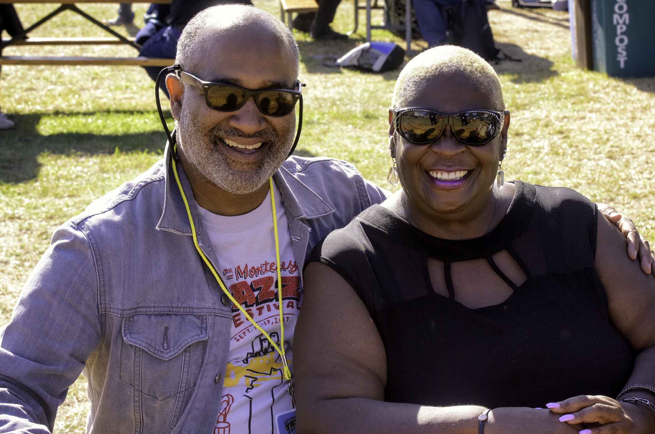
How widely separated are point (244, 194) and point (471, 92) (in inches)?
30.6

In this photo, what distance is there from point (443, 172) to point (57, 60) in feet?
21.4

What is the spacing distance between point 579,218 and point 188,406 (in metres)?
1.32

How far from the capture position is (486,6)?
9.75 meters

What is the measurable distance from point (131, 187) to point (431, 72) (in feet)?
3.28

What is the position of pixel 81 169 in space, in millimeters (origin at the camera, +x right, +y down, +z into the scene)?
(-2214, -429, 6333)

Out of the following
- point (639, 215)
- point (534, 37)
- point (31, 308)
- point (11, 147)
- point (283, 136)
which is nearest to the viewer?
point (31, 308)

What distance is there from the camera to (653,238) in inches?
180

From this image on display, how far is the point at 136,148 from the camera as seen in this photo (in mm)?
6859

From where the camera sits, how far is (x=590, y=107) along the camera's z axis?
7277 millimetres

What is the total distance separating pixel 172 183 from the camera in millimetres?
2250

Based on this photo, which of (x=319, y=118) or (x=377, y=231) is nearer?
(x=377, y=231)

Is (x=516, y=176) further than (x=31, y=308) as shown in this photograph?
Yes

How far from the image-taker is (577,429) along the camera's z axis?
5.66ft

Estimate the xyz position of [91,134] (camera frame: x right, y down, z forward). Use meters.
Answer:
(-2.44, -0.85, 7.29)

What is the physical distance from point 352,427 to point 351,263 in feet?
1.55

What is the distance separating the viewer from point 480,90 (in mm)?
2112

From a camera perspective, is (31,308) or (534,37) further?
(534,37)

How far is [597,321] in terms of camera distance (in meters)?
2.02

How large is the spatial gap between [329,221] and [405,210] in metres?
0.35

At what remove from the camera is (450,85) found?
82.4 inches

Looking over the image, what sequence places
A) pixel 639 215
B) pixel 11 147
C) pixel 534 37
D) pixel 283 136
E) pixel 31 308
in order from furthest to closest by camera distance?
pixel 534 37
pixel 11 147
pixel 639 215
pixel 283 136
pixel 31 308

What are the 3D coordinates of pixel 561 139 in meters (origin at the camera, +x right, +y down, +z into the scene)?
(2.19, -0.72, 6.53)
